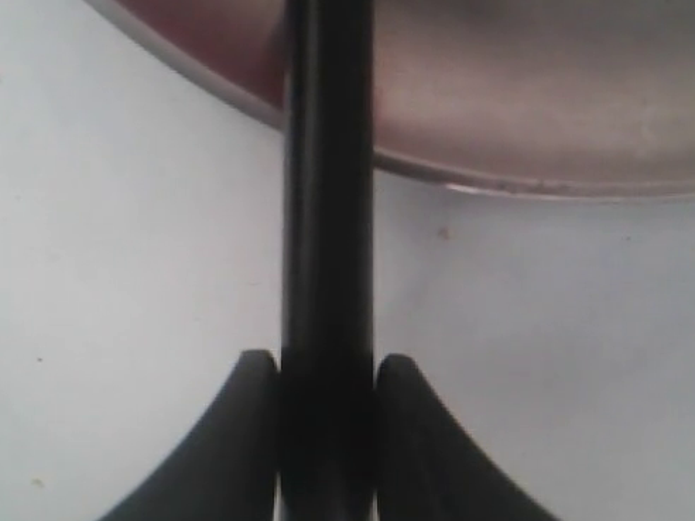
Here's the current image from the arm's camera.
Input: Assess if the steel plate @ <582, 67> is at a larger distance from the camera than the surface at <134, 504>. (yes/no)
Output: yes
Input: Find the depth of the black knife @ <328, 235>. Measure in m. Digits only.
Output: 0.112
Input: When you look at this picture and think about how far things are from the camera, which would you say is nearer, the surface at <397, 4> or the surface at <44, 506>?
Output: surface at <397, 4>
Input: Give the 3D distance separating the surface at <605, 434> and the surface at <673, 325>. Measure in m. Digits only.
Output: 0.029
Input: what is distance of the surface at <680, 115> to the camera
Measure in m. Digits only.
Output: 0.128
